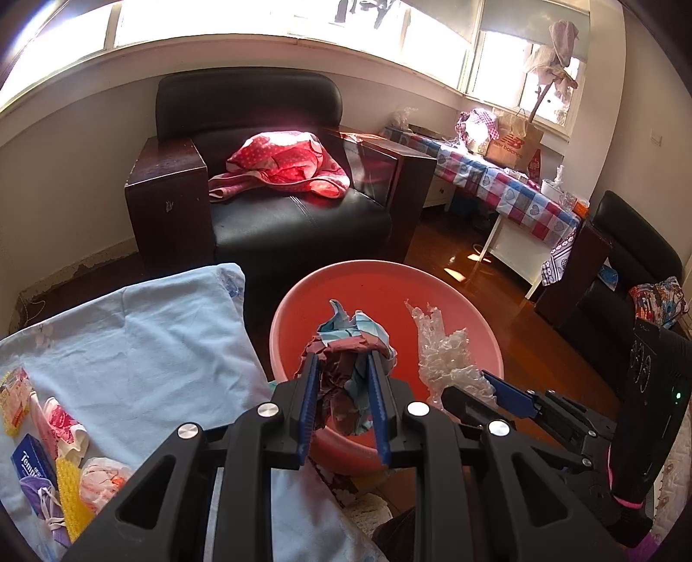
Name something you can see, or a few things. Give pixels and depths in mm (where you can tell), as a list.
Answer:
- blue tissue pack [33,458]
- crumpled printed wrapper [348,346]: 119 mm
- black armchair [277,208]: 715 mm
- light blue cloth [143,346]: 218 mm
- bubble wrap [446,350]: 180 mm
- pink plastic basin [467,311]: 281 mm

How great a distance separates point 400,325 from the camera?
0.34 metres

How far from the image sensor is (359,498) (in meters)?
0.47

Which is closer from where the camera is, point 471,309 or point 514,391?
point 514,391

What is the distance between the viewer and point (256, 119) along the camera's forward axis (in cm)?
83.4

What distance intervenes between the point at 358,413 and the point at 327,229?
65.1 centimetres

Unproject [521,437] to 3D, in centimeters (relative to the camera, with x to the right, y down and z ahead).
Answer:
(5.3, 4.3, 5.8)

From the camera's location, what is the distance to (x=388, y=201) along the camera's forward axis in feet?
2.69

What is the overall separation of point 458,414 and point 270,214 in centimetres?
67.1

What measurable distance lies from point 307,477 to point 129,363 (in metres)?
0.20

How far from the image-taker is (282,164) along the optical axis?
792 mm

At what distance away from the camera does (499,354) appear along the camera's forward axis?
23.1 centimetres

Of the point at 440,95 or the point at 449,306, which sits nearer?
the point at 449,306

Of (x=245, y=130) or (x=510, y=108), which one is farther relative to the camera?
(x=510, y=108)

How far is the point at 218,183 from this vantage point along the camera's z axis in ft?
2.31

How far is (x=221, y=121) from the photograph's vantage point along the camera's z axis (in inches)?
30.02

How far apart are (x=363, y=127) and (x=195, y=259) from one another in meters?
1.38

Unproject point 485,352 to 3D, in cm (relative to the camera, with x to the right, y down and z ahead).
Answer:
(15.1, 6.2, 24.9)
